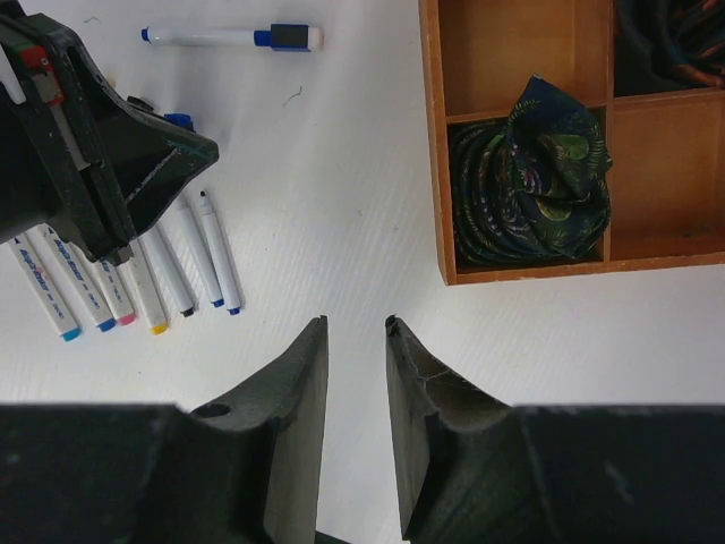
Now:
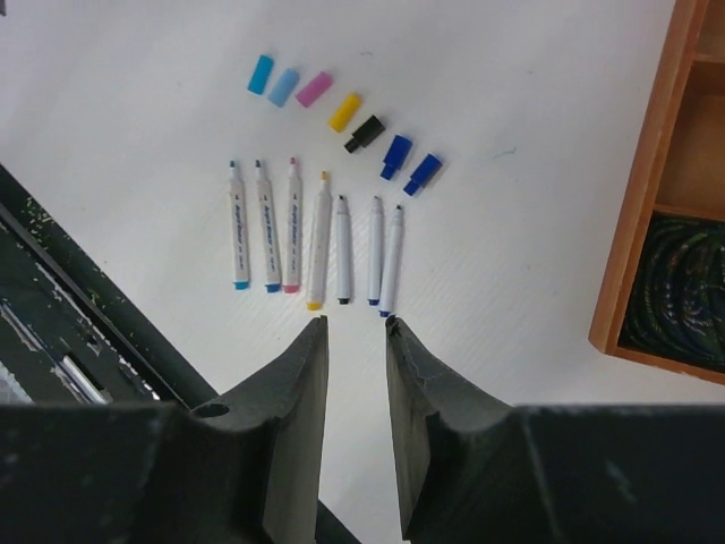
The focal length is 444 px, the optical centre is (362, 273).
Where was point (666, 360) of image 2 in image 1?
[504, 272]
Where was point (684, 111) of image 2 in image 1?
out of view
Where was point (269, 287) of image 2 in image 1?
[101, 326]
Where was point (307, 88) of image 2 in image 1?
hidden
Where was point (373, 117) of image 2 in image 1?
[132, 100]
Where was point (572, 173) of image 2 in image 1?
[368, 99]
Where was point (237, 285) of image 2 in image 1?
[65, 336]
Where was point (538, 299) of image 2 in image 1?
[380, 242]
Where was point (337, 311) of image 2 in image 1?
[185, 324]
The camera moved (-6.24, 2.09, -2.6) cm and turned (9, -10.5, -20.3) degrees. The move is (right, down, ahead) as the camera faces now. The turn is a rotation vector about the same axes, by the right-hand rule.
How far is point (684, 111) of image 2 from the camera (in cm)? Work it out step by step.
In image 1: out of view, so can't triangulate
Depth ~ 28.2 cm
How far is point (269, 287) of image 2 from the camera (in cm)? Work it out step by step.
In image 1: (101, 326)
Lens distortion: small
With the camera's turn undone = (101, 326) rotated by (-9, 10.5, 20.3) degrees = (183, 315)
Disparity in x = 183 - 269 = -86 px
Pixels from centre = 183 - 362 = -179 px
Depth = (focal length * move right - pixels from centre * move ahead) / disparity = (444 * (-6.24) - (-179) * (-2.6)) / (-86) = (-2770.56 - 465.4) / (-86) = -3235.96 / (-86) = 37.6 cm
